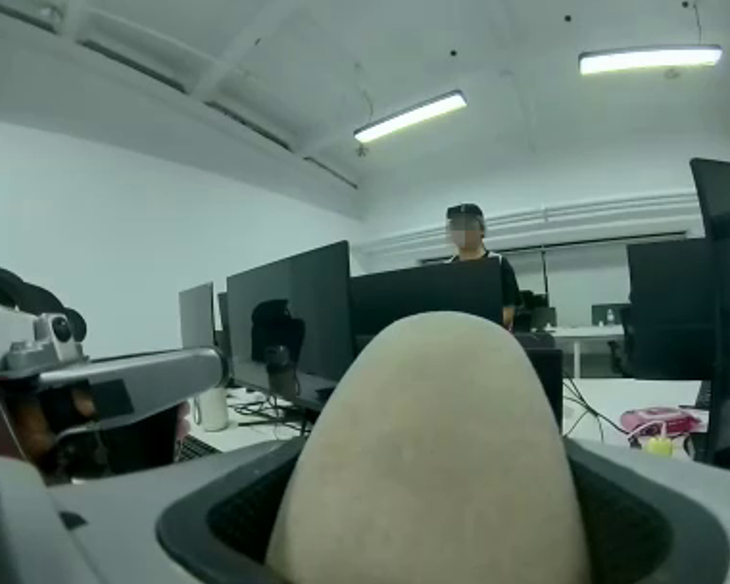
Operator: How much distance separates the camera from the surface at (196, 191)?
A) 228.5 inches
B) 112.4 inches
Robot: B)
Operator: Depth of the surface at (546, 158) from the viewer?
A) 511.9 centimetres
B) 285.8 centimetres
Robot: B)
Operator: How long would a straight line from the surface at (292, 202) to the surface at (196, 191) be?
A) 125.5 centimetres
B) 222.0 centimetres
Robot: A)
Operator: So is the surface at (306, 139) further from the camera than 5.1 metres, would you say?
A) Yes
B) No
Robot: B)
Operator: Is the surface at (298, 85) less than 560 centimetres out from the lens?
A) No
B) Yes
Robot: B)
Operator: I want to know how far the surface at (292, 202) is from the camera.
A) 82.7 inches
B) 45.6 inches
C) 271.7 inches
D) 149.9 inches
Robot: D)
